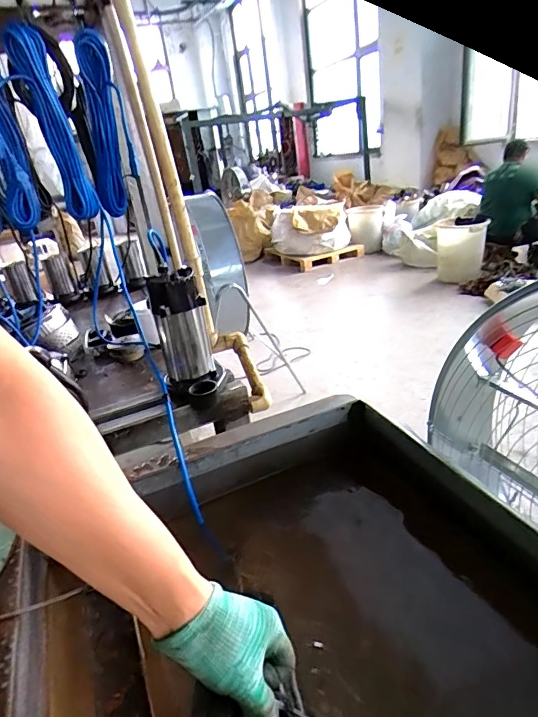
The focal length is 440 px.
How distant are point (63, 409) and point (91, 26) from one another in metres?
0.926

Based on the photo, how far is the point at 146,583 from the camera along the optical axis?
353 millimetres

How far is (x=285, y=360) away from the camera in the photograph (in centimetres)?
242.3

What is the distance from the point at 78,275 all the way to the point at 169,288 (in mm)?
941

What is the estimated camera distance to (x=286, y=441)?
74.3 centimetres

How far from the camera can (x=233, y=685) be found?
352 millimetres

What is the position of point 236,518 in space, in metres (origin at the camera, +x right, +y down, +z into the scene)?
(-0.052, 0.255, 0.704)

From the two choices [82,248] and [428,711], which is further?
[82,248]

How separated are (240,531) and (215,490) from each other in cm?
7.7

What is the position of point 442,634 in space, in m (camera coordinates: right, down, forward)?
(0.221, 0.352, 0.562)

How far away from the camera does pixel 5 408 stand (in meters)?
0.330

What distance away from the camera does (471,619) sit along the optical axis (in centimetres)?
56.2

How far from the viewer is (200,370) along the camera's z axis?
33.86 inches

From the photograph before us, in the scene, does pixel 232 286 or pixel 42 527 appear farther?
pixel 232 286

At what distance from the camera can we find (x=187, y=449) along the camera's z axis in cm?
71.1

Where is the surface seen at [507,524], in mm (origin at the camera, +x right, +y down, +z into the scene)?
(291, 203, 539)

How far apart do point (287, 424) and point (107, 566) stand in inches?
16.99

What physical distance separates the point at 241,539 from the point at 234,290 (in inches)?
59.76

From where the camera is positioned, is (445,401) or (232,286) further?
(232,286)

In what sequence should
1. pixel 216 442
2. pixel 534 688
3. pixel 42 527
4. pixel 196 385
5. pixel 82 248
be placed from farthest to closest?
pixel 82 248 → pixel 196 385 → pixel 216 442 → pixel 534 688 → pixel 42 527

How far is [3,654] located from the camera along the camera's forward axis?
1.431ft

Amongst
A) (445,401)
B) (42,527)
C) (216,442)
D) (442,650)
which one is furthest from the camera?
(445,401)

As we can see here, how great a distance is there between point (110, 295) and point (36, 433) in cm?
137.0
